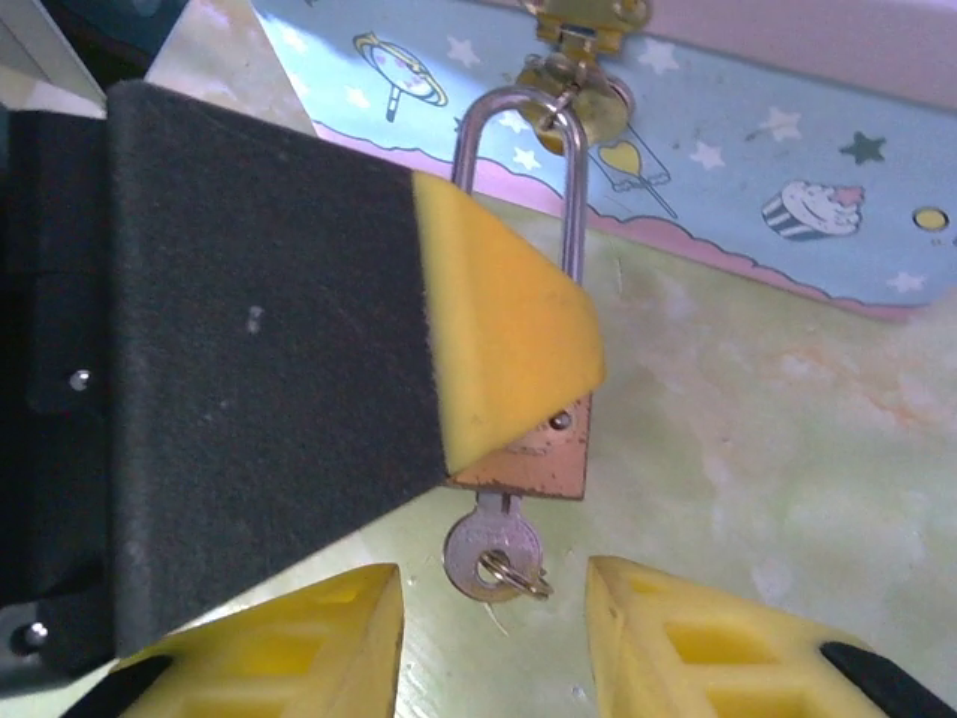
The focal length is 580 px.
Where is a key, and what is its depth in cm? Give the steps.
Position in the image: (494, 557)
Endpoints: (489, 493), (500, 601)
Size in the image = √((500 - 489)² + (601 - 493)²) = 109 px
Physical size ≈ 1.6 cm
Distance = focal length · physical size / size in the image = 580 · 1.6 / 109 = 8.5 cm
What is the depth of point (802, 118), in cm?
9.6
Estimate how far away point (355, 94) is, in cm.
14.4
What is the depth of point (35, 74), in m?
0.097
